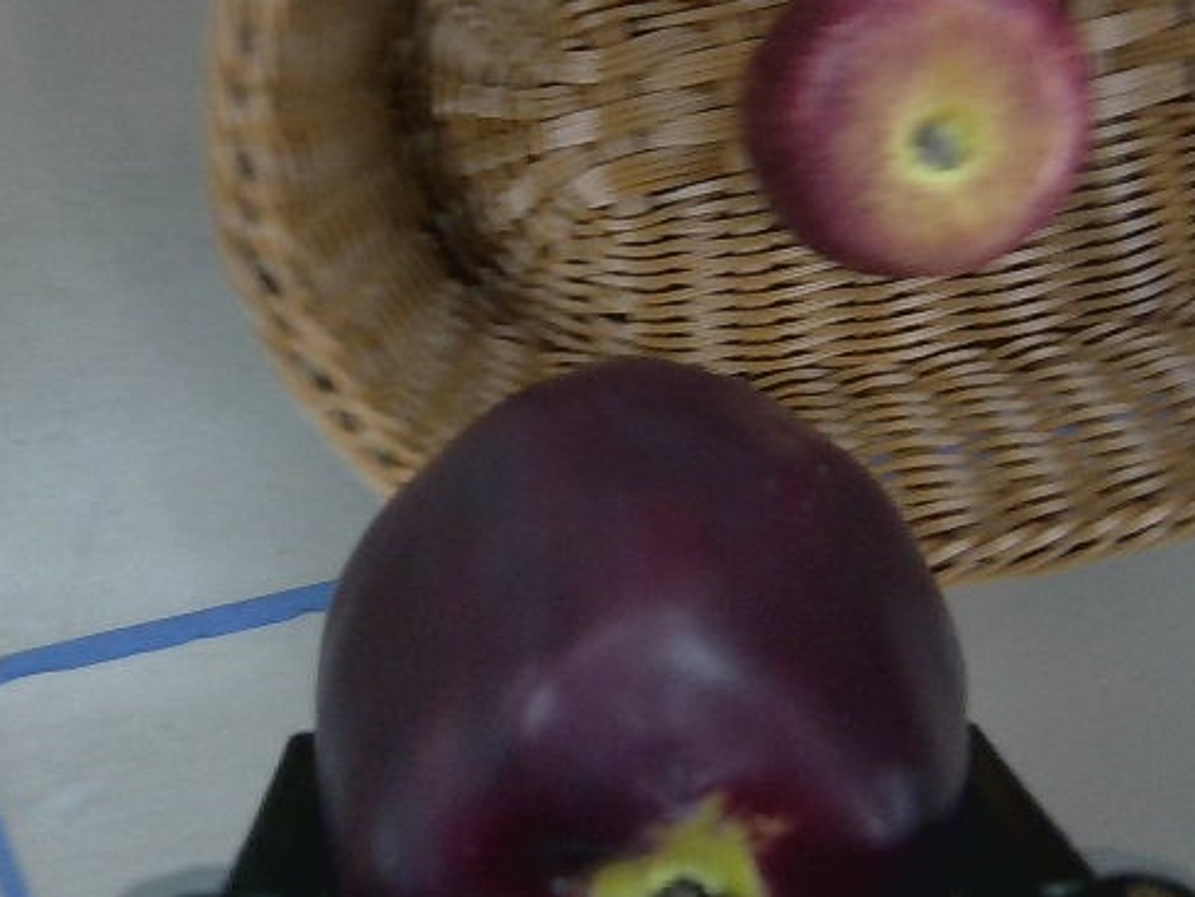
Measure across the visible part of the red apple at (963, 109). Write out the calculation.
True size: about 7.3 cm
Endpoints: (746, 109), (1088, 109)
Size in the image = 1088 - 746 = 342 px
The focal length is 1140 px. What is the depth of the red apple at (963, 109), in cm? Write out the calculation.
Distance = focal length * true size / size in the image = 1140 * 7.3 / 342 = 24.3 cm
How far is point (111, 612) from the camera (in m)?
0.353
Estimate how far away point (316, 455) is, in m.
0.341
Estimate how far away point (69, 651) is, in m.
0.356
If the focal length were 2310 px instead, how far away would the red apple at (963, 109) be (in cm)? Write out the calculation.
Distance = focal length * true size / size in the image = 2310 * 7.3 / 342 = 49.3 cm
